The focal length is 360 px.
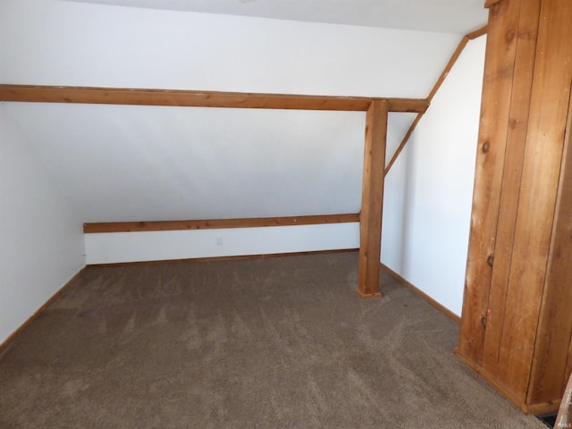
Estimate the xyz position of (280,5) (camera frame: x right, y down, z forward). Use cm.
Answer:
(-3, -118, 204)

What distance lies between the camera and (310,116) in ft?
9.87

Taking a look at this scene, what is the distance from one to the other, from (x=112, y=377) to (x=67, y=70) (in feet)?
6.25

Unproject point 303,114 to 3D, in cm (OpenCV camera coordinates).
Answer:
(14, -83, 298)

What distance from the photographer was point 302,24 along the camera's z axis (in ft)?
7.52

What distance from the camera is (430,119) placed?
3.05 metres

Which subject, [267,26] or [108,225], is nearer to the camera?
[267,26]

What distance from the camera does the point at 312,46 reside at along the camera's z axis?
95.4 inches

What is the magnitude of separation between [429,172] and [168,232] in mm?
2835

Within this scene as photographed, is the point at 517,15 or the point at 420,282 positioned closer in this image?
the point at 517,15

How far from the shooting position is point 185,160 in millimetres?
3254

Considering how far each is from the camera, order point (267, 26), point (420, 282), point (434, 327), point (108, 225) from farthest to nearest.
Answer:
point (108, 225)
point (420, 282)
point (434, 327)
point (267, 26)

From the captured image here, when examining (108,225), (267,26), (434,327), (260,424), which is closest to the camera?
(260,424)

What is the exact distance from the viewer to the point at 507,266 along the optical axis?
73.9 inches

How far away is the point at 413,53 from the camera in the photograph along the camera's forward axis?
2.62 metres

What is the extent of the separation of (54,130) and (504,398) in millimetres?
3398

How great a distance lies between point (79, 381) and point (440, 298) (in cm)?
266

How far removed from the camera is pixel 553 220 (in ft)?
5.34

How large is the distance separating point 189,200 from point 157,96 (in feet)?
4.89

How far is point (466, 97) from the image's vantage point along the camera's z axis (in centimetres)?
264

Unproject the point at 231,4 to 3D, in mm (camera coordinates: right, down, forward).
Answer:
(-303, -1173, 2014)

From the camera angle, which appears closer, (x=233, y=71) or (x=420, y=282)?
(x=233, y=71)

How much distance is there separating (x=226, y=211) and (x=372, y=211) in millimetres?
1749
